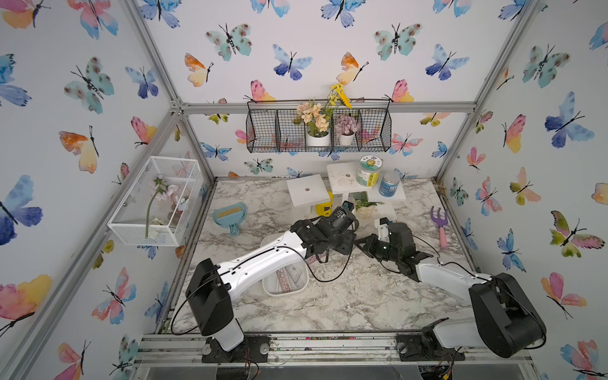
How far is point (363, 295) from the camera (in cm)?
86.6
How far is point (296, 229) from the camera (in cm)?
54.4
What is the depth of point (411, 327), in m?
0.798
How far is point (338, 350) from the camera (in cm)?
76.3
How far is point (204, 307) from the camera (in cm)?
42.7
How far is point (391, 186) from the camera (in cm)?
90.1
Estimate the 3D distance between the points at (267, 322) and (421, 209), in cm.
81.8
